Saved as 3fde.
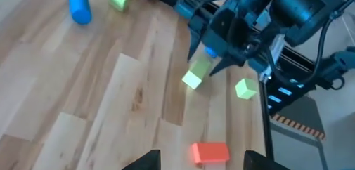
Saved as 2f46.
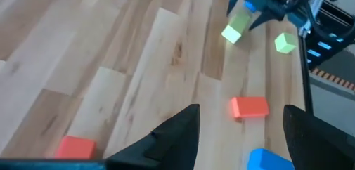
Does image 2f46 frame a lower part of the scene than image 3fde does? yes
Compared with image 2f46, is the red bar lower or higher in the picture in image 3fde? lower
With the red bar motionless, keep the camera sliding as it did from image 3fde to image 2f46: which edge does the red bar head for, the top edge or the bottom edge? the top edge
